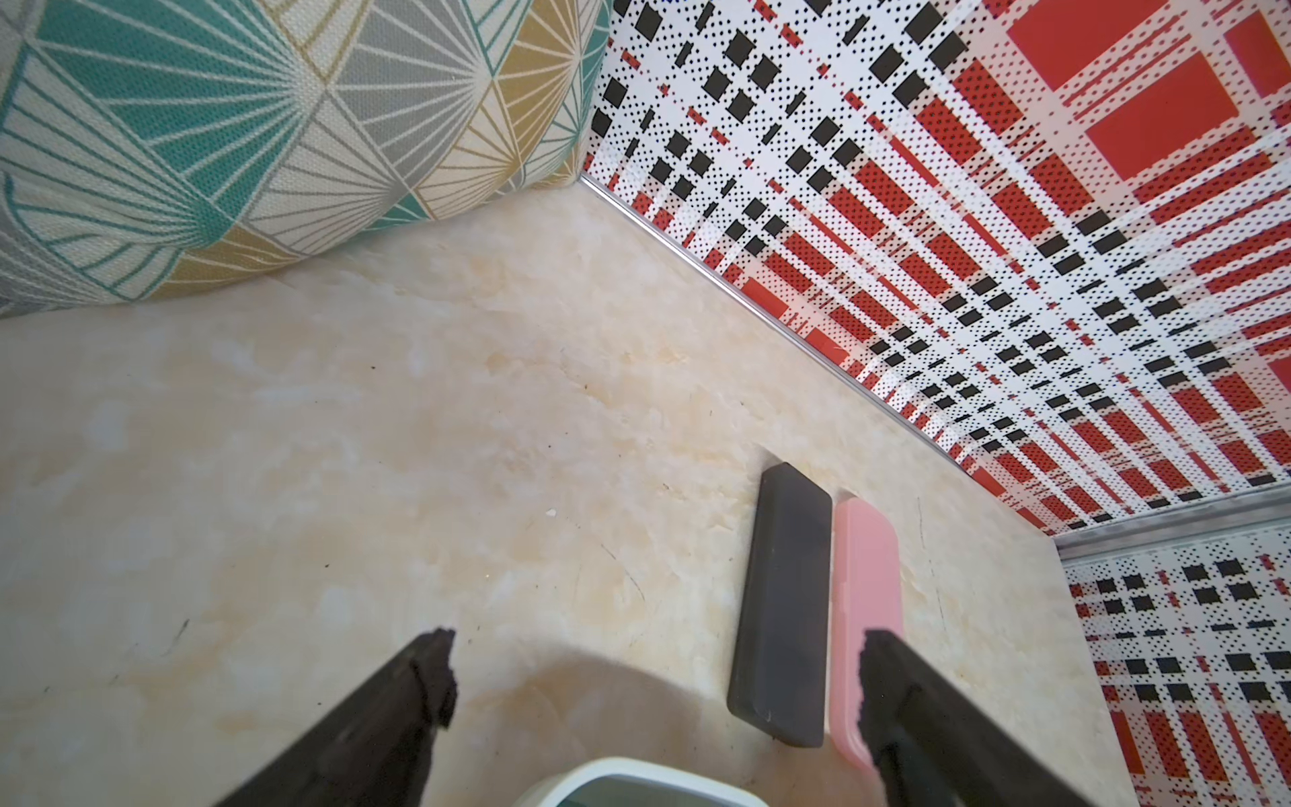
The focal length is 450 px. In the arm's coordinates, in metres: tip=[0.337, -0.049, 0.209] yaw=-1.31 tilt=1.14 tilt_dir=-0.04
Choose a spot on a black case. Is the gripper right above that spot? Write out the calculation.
Black case: pixel (782, 643)
Going straight down, the gripper lands at: (447, 695)
Offset right in the image: about 0.216 m
Offset up in the image: about 0.032 m
Image right, in the arm's axes = (cos(yaw), sin(yaw)) = (cos(-1.31), sin(-1.31)) = (0.258, -0.966)
Image up, in the arm's axes = (-sin(yaw), cos(yaw)) = (0.966, 0.258)
Move = offset right * image right + offset up * image up = 0.216 * (0.258, -0.966) + 0.032 * (0.966, 0.258) = (0.087, -0.200) m
Target = tip + move = (0.337, -0.049) + (0.087, -0.200) = (0.424, -0.249) m
Distance to move = sqrt(0.087^2 + (-0.200)^2) = 0.218 m
Lined up (within 0.02 m)? 0.218 >= 0.02, so no
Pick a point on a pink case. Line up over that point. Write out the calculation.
Pink case: pixel (867, 559)
Going straight down, the gripper lands at: (447, 695)
Offset right in the image: about 0.353 m
Offset up in the image: about 0.108 m
Image right, in the arm's axes = (cos(yaw), sin(yaw)) = (cos(-1.31), sin(-1.31)) = (0.258, -0.966)
Image up, in the arm's axes = (-sin(yaw), cos(yaw)) = (0.966, 0.258)
Move = offset right * image right + offset up * image up = 0.353 * (0.258, -0.966) + 0.108 * (0.966, 0.258) = (0.195, -0.313) m
Target = tip + move = (0.337, -0.049) + (0.195, -0.313) = (0.532, -0.362) m
Distance to move = sqrt(0.195^2 + (-0.313)^2) = 0.369 m
Lined up already (within 0.02 m)? 0.369 >= 0.02, so no
